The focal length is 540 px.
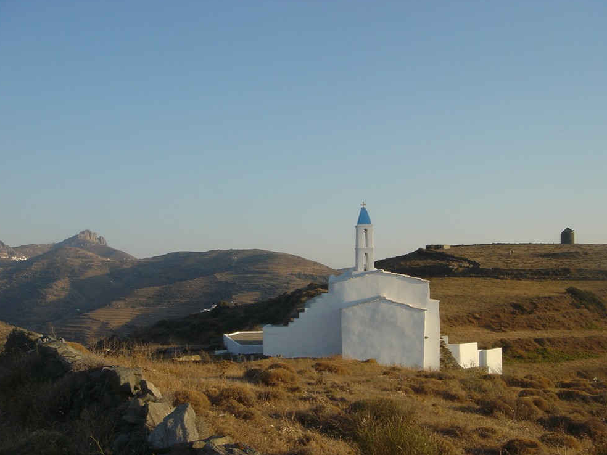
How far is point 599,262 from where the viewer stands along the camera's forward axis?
50.1 m

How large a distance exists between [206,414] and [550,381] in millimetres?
15191

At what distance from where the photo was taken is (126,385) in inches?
313

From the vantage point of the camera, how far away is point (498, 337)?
1129 inches

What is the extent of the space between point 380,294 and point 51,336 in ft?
38.5

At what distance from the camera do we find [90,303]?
71420 mm

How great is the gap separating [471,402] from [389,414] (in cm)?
528

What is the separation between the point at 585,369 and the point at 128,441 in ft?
80.5

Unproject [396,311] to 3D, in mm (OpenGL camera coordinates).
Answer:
(3491, -3149, -20187)

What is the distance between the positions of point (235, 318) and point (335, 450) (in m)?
29.5

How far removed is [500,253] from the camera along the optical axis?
59.2 meters

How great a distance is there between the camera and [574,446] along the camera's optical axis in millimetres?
9178

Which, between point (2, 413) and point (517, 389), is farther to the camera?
point (517, 389)

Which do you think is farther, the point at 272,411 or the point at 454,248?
the point at 454,248

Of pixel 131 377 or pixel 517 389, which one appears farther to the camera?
pixel 517 389

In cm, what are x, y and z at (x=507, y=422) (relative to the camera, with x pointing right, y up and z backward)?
(419, -400, -1105)

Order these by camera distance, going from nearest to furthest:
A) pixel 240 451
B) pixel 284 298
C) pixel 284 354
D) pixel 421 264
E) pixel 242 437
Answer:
pixel 240 451
pixel 242 437
pixel 284 354
pixel 284 298
pixel 421 264

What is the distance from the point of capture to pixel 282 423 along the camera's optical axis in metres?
8.69

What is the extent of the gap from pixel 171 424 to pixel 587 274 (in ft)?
154

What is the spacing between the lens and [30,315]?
61314 mm

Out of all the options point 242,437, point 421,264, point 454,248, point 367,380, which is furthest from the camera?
point 454,248

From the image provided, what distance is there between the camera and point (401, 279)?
70.3 ft

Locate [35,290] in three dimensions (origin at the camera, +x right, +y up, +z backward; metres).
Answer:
(-36.96, -8.66, -74.92)
